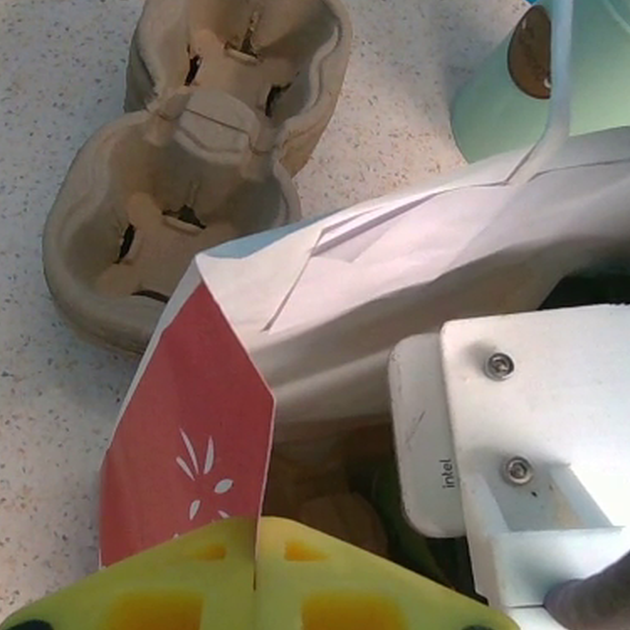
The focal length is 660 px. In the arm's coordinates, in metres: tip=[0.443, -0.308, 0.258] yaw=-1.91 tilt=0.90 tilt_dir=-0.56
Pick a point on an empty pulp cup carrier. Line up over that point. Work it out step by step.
Empty pulp cup carrier: pixel (197, 165)
Where the gripper would land: (122, 577)
Error right in the image: about 0.013 m
Error up in the image: about 0.174 m
Image right, in the arm's axes = (cos(yaw), sin(yaw)) = (cos(-1.91), sin(-1.91)) = (-0.333, -0.943)
Image up, in the arm's axes = (-sin(yaw), cos(yaw)) = (0.943, -0.333)
Move = error right * image right + error up * image up = 0.013 * (-0.333, -0.943) + 0.174 * (0.943, -0.333) = (0.160, -0.070) m
Target = tip + move = (0.443, -0.308) + (0.160, -0.070) = (0.603, -0.378) m
Length of the move = sqrt(0.160^2 + (-0.070)^2) = 0.175 m
Already lined up (within 0.02 m)? 0.175 >= 0.02, so no
